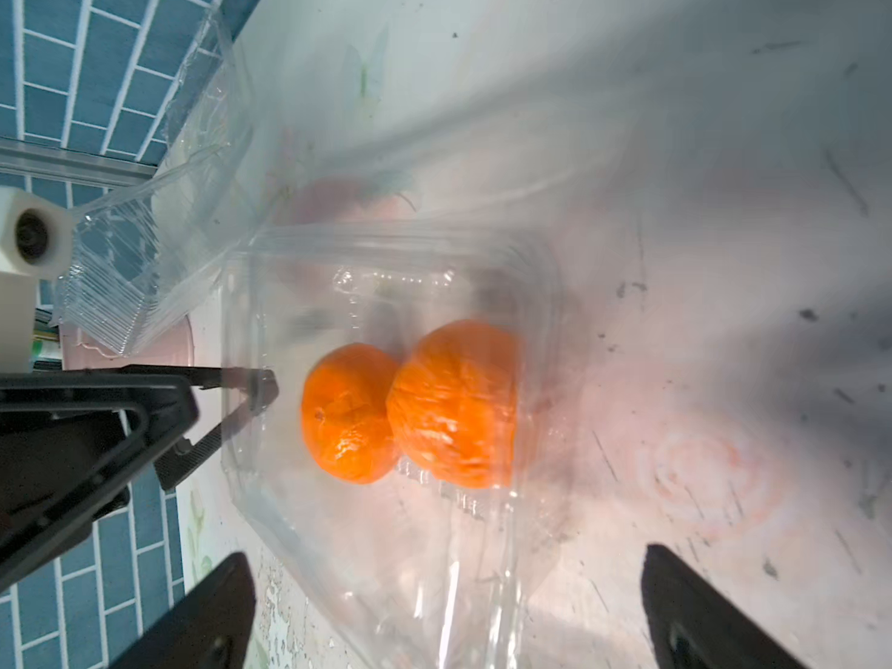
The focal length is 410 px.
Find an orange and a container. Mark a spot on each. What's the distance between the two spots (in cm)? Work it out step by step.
Orange: pixel (453, 390), depth ≈ 14.4 cm
Container: pixel (413, 555), depth ≈ 22.3 cm
Gap in the image plane ≈ 9.6 cm
Depth gap = 22.3 − 14.4 = 7.9 cm
Distance = √(gap in the image plane² + depth gap²) = √(9.6² + 7.9²) = 12.4 cm
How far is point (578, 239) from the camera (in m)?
0.149
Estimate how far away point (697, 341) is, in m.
0.124
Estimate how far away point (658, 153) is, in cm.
12.9
